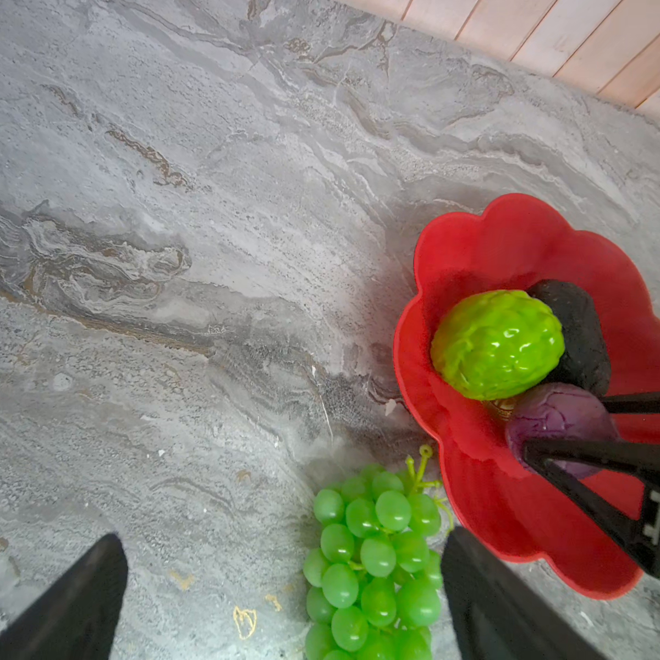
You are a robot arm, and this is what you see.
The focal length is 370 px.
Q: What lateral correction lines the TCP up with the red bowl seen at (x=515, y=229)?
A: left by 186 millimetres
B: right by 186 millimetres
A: B
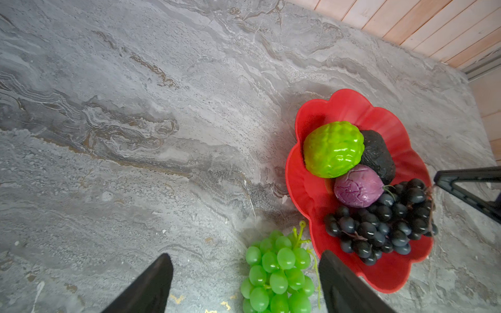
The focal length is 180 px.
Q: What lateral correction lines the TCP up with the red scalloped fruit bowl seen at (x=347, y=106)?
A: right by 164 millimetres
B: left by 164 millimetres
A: A
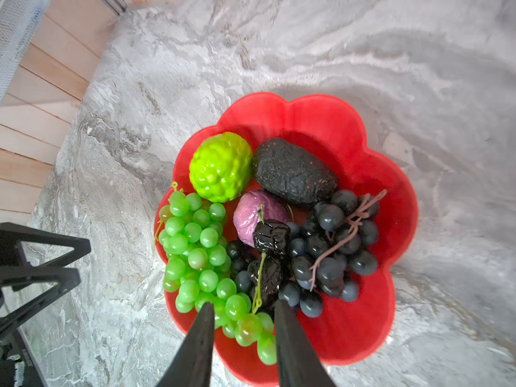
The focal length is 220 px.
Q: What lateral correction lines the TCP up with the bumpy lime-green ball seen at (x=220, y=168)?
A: left by 18 millimetres
